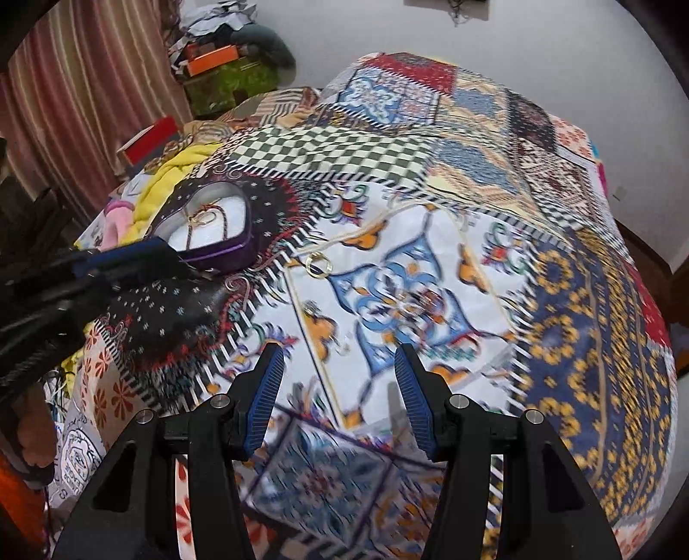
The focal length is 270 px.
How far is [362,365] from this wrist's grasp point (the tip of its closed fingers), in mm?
43

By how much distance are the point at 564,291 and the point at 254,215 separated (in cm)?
29.9

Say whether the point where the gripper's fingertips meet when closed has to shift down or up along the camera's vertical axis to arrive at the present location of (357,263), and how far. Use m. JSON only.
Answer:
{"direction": "up", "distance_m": 0.054}

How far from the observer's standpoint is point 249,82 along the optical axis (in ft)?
3.815

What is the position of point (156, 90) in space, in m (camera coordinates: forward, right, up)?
(1.022, -1.112, 1.206)

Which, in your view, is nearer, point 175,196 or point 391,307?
point 391,307

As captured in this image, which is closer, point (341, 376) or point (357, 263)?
point (341, 376)

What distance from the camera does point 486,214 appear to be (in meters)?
0.200

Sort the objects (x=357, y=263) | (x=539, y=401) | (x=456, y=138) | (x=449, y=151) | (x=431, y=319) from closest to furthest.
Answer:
1. (x=539, y=401)
2. (x=431, y=319)
3. (x=357, y=263)
4. (x=449, y=151)
5. (x=456, y=138)

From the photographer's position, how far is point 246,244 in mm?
201

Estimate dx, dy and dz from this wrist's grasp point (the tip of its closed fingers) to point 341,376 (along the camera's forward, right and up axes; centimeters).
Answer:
(3.3, 0.3, -2.1)

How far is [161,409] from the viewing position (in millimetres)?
142

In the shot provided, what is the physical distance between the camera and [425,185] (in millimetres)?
231

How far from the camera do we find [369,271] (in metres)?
0.208

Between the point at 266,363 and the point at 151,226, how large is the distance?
0.323 m

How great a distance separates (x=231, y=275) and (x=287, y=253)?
0.051 m

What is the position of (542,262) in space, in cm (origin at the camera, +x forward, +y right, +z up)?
(18.0, 18.1, 2.0)

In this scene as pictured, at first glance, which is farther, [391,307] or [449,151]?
[449,151]

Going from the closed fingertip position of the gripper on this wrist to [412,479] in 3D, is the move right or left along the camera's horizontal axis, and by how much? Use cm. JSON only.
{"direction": "right", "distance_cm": 4.4}

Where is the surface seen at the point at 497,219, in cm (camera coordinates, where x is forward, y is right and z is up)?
(19.7, 14.1, 5.8)

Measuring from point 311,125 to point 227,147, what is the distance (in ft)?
0.558

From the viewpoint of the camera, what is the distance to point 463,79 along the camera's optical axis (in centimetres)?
48.9

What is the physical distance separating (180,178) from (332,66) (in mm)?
1373

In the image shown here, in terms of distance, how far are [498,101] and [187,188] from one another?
698mm

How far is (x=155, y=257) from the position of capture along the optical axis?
112 mm

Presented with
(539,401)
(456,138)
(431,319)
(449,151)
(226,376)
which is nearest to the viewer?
(539,401)

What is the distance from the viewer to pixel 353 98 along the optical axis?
45.0 centimetres
